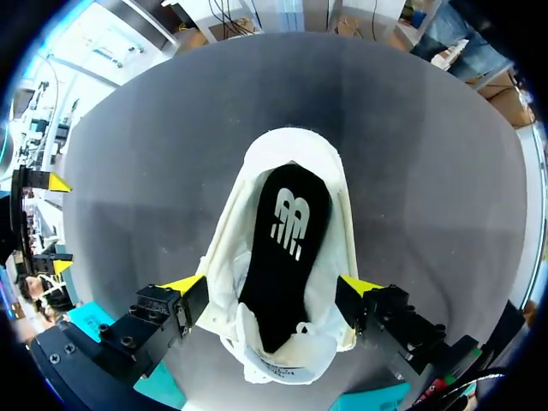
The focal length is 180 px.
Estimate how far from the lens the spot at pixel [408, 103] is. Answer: About 0.163 m.
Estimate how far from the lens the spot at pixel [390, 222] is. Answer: About 0.179 m.
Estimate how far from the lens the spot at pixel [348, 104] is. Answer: About 0.180 m.
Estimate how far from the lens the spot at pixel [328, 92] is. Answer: About 0.183 m.
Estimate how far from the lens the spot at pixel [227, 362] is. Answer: About 0.228 m.
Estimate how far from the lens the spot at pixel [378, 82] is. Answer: About 0.169 m.
